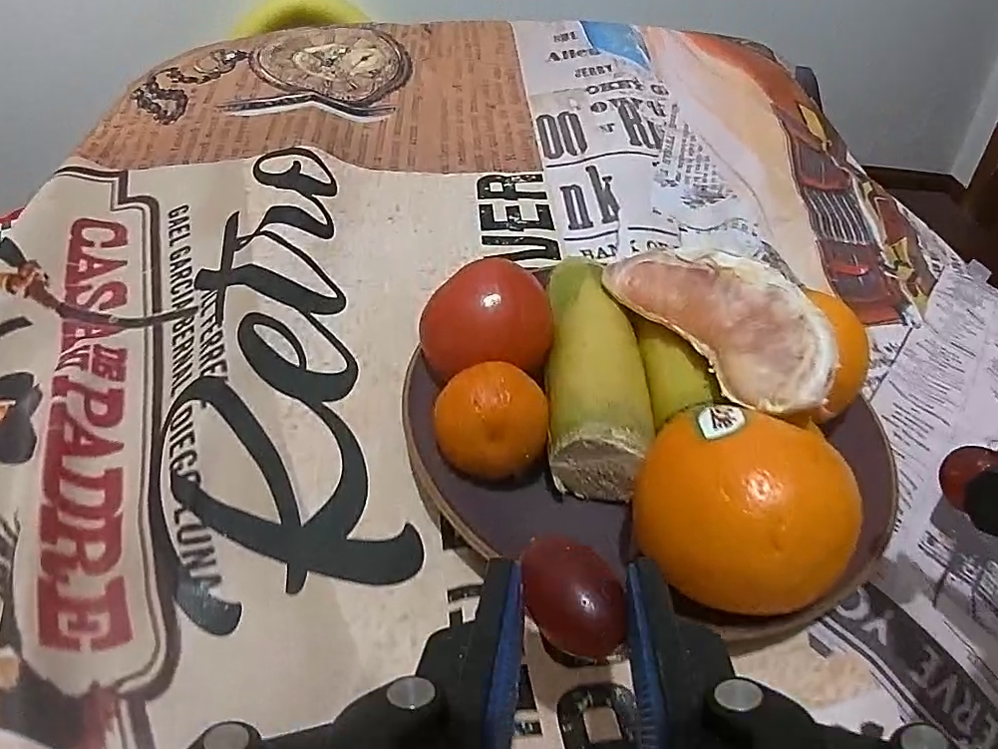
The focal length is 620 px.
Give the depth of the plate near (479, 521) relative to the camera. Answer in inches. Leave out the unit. 7
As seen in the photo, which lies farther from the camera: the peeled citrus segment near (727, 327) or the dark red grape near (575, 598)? peeled citrus segment
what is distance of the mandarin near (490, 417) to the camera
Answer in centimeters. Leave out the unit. 18
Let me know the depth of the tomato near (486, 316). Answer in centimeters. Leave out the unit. 20
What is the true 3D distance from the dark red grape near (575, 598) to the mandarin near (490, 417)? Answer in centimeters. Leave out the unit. 9
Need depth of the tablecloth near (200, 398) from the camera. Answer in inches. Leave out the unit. 8
